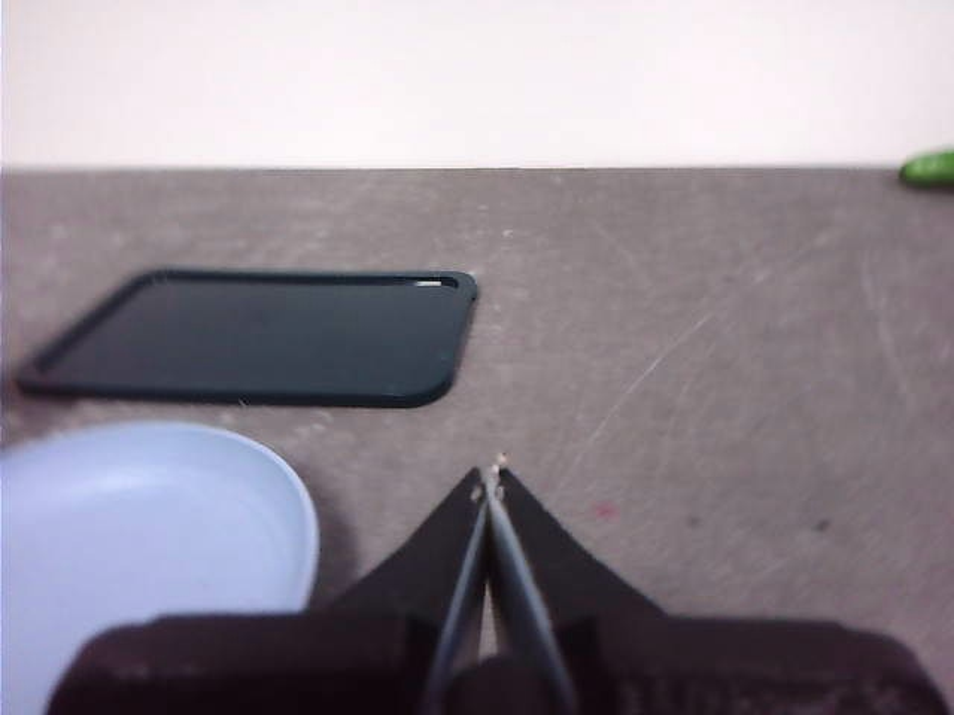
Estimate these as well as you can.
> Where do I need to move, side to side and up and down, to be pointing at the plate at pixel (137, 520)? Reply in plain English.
Shift 0.162 meters to the left and 0.112 meters down.
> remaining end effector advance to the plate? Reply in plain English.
Roughly 0.148 meters ahead of the tips.
